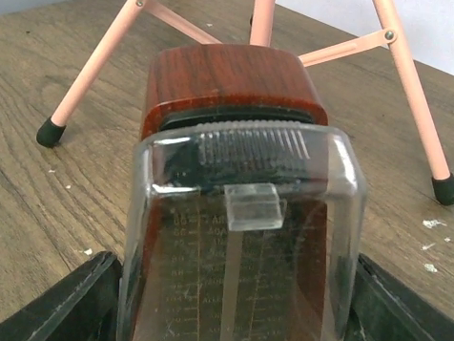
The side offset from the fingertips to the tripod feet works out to 18 cm right.
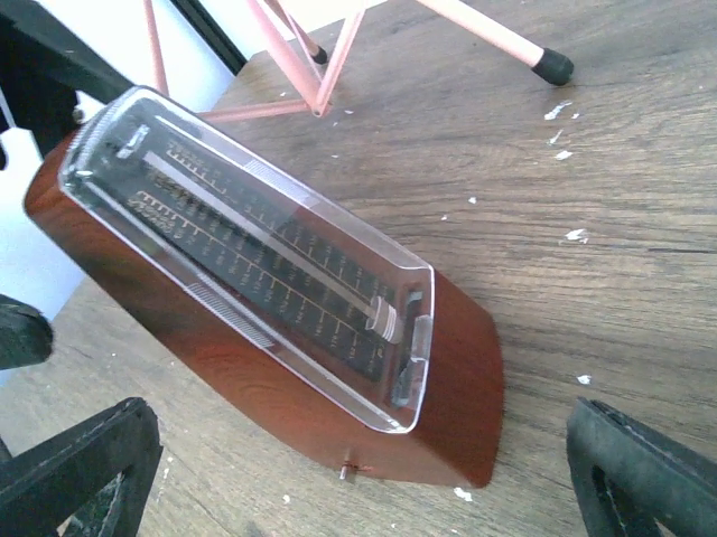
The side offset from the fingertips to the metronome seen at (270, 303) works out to 3 cm left.
